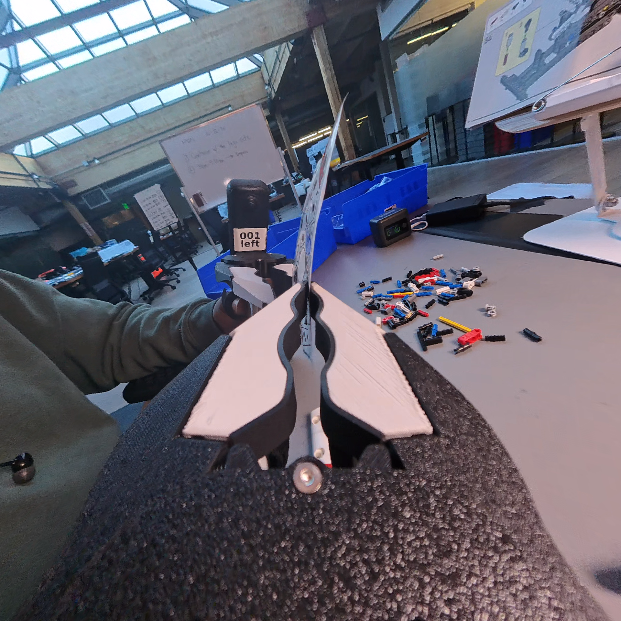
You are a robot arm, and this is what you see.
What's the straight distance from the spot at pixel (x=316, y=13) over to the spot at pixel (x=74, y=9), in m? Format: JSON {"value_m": 3.69}
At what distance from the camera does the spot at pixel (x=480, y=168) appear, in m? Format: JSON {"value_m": 3.91}
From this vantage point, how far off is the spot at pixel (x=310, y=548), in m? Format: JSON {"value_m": 0.04}
